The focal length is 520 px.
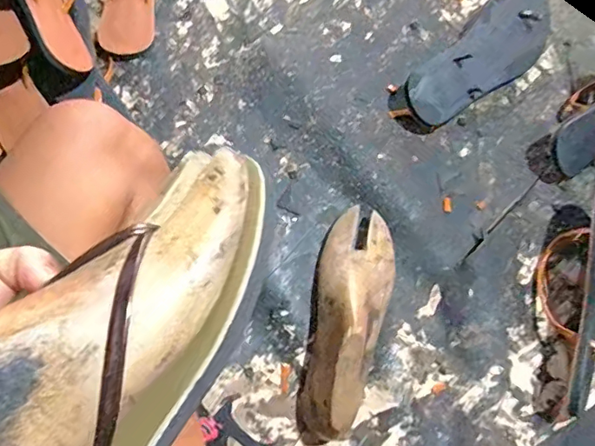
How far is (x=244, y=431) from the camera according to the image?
0.53 metres

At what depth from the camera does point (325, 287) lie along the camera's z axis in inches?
21.58

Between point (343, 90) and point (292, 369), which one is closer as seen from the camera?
point (292, 369)

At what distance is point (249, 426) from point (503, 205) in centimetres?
38.5

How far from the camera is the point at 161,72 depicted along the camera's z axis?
24.93 inches

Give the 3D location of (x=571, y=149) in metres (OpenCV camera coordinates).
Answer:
(0.324, -0.087, 0.644)

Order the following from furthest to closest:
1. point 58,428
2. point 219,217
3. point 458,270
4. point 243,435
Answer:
1. point 458,270
2. point 243,435
3. point 219,217
4. point 58,428

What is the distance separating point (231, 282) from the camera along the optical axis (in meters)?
0.21

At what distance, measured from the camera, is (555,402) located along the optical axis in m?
0.56

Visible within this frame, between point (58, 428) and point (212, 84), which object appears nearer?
point (58, 428)

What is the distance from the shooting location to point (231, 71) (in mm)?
649

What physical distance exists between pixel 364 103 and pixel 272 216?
18.8 centimetres

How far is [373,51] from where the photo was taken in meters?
0.68

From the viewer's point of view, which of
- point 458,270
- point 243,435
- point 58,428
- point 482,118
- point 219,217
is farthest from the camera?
point 482,118

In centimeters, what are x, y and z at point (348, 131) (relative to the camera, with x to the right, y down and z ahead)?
(6.1, -11.0, 63.6)

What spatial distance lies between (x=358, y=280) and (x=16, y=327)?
39.7cm

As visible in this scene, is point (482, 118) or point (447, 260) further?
point (482, 118)

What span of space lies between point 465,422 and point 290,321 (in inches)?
8.31

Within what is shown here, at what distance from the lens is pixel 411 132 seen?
645mm

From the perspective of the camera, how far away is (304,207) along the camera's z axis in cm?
60.6

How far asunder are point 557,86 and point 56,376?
696 mm

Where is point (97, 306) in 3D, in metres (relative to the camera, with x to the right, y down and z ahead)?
(-0.075, 0.031, 0.187)

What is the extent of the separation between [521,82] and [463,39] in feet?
0.33
